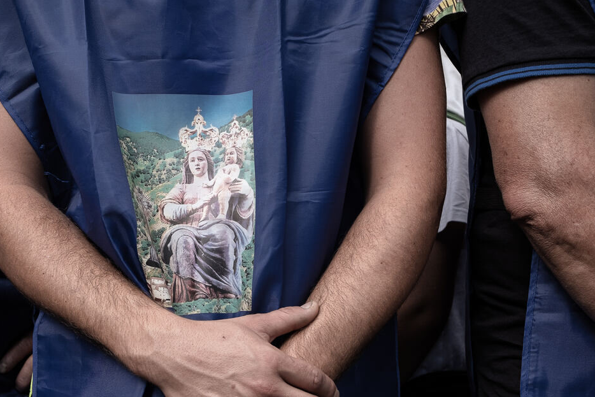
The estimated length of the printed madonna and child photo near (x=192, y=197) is 8.5 inches.
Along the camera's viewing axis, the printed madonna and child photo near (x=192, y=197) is 39.3 inches out.
